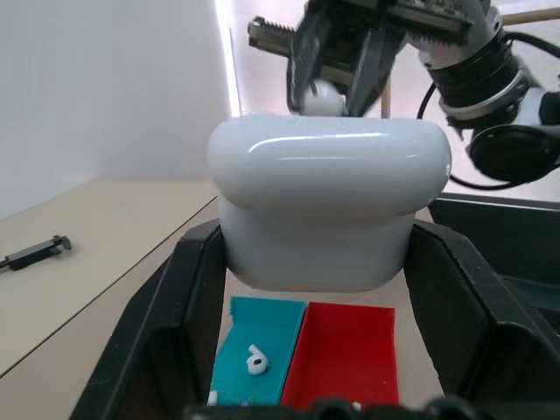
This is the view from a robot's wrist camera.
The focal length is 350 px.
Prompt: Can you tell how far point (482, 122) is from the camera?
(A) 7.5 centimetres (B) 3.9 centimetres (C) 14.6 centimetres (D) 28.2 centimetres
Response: (D)

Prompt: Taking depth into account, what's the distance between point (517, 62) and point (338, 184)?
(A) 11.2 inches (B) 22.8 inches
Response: (A)

